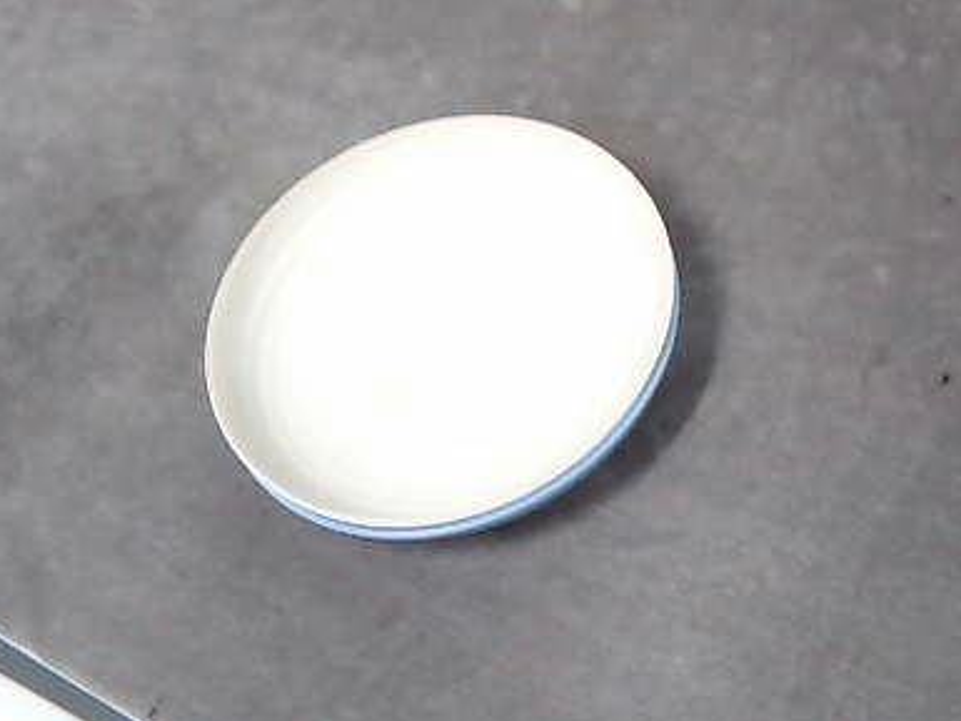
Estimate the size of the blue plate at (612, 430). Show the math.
Physical size ≈ 20.3 cm
Edge pixels: (222, 438), (662, 219)
Apparent size = sqrt((662 - 222)^2 + (438 - 219)^2) = 491 px
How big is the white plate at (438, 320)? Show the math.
Physical size ≈ 20.2 cm
Edge pixels: (226, 436), (661, 218)
Apparent size = sqrt((661 - 226)^2 + (436 - 218)^2) = 487 px
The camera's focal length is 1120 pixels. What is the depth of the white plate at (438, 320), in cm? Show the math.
Depth = focal length * physical size / apparent size = 1120 * 20.2 / 487 = 46.5 cm
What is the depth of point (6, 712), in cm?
47.3
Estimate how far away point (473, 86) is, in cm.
58.2
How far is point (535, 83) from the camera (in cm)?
56.8
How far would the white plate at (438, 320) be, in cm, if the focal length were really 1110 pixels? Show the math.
Depth = focal length * physical size / apparent size = 1110 * 20.2 / 487 = 46.0 cm
